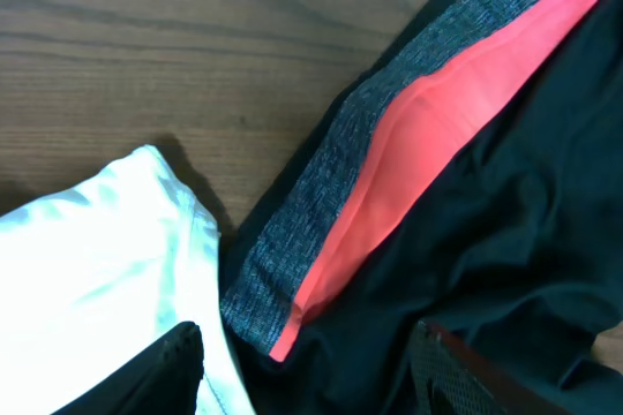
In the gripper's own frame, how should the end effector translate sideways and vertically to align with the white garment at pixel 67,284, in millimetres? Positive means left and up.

(118, -43)

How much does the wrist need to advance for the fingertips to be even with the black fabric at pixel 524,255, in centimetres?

12.1

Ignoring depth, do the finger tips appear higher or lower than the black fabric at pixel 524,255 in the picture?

Lower

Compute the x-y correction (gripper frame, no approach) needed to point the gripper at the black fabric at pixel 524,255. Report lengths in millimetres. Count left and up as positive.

(-133, -54)

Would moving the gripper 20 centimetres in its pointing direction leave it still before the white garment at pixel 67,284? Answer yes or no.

No

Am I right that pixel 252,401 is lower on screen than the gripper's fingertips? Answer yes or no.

Yes

